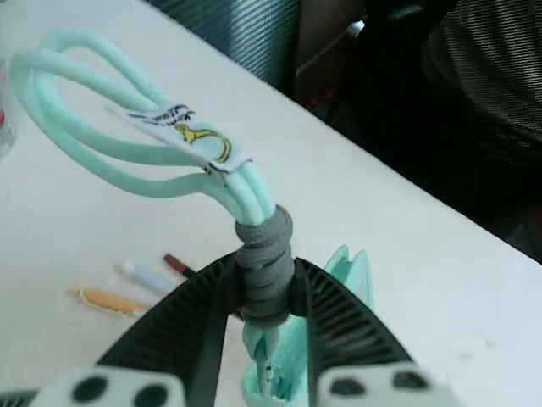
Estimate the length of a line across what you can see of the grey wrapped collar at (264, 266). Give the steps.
Physical size ≈ 1.7 cm
Opposite edges: (242, 268), (294, 265)
Apparent size = sqrt((294 - 242)^2 + (268 - 265)^2) = 52 px
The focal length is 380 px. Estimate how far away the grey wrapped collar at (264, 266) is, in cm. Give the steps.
Distance = focal length * physical size / apparent size = 380 * 1.7 / 52 = 12.4 cm
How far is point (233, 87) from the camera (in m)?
0.54
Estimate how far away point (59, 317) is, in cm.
35.5
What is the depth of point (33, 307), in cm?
35.7
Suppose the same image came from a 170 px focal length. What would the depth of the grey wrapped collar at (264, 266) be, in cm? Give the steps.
Distance = focal length * physical size / apparent size = 170 * 1.7 / 52 = 5.6 cm
